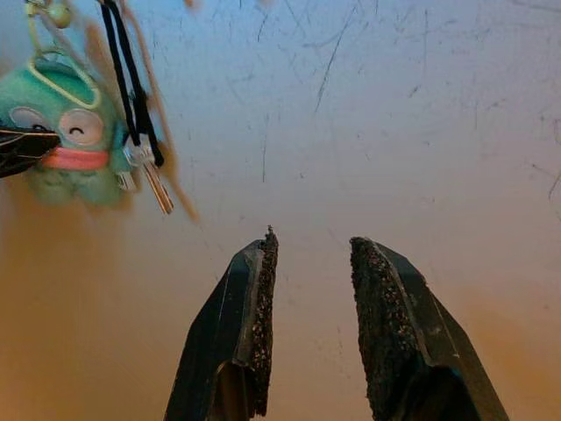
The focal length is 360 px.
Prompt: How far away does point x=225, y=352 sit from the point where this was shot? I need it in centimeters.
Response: 6.7 cm.

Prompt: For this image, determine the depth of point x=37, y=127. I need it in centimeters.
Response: 21.4 cm.

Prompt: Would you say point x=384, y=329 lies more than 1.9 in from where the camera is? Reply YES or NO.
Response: YES.

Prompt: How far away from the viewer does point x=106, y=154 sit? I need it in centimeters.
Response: 22.5 cm.

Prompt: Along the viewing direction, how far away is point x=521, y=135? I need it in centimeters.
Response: 14.0 cm.

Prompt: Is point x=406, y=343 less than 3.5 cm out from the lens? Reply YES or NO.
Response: NO.

